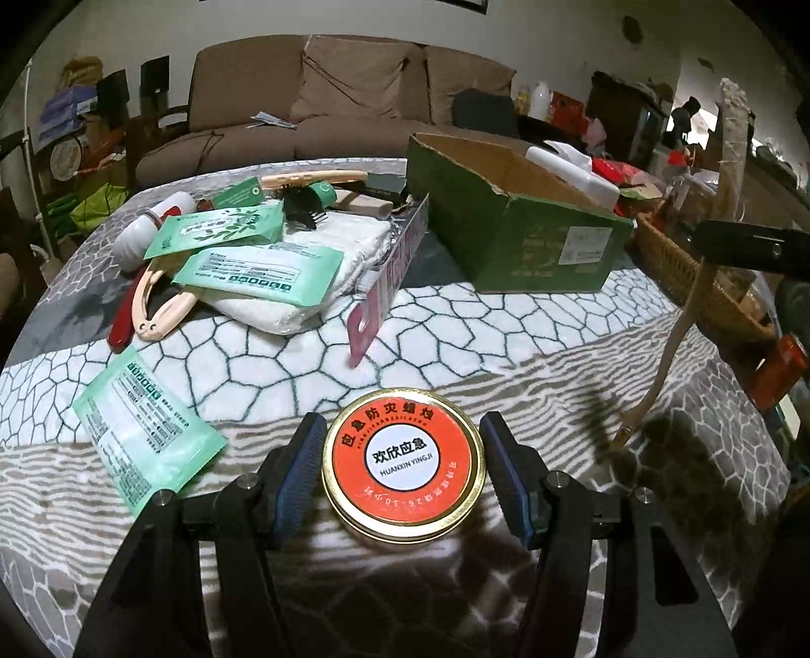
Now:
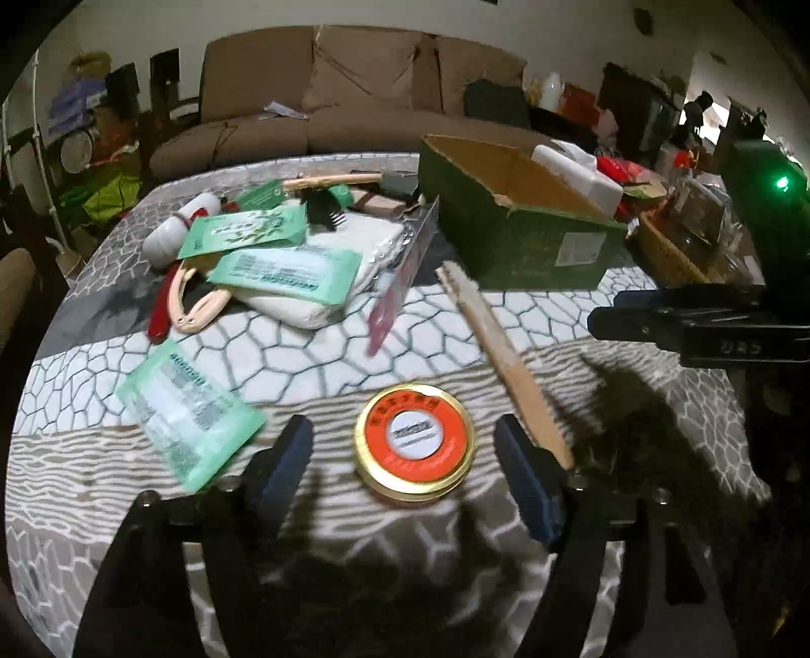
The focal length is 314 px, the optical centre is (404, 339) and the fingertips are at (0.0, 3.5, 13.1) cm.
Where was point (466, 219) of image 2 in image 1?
[458, 217]
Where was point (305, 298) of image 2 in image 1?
[276, 300]
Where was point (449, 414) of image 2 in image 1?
[447, 428]
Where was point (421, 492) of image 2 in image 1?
[414, 534]
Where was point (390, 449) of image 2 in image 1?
[370, 478]
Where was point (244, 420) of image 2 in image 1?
[201, 442]
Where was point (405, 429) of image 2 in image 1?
[390, 451]
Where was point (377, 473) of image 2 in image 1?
[352, 511]
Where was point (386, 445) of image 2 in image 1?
[363, 472]
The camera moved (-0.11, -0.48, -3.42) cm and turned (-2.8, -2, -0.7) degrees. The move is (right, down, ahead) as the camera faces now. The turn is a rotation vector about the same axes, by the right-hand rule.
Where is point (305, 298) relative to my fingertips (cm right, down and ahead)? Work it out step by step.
Match in image 1: (276, 300)
Lens distortion: too large to triangulate
Depth by eye ≈ 22.2 cm
Right of the camera ≈ -7.3 cm
Down from the camera ≈ -3.0 cm
From the fingertips = (right, down, depth) - fingertips = (-7.3, -3.0, 22.2) - (0.0, 3.5, 13.1) = (-7.3, -6.5, 9.1) cm
Between the fingers? no
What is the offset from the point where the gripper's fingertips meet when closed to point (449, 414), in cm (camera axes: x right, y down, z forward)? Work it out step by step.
Match in image 1: (447, 428)
Lens distortion: small
Without the rotation = (447, 428) rotated by (2.8, 2, 0.7) degrees = (457, 413)
Shift in x = 457 - 449 = 8 px, too small to triangulate
Depth by eye ≈ 15.4 cm
Right of the camera ≈ 2.3 cm
Down from the camera ≈ 3.8 cm
From the fingertips = (right, down, depth) - fingertips = (2.3, 3.8, 15.4) - (0.0, 3.5, 13.1) = (2.3, 0.3, 2.3) cm
Between the fingers? no
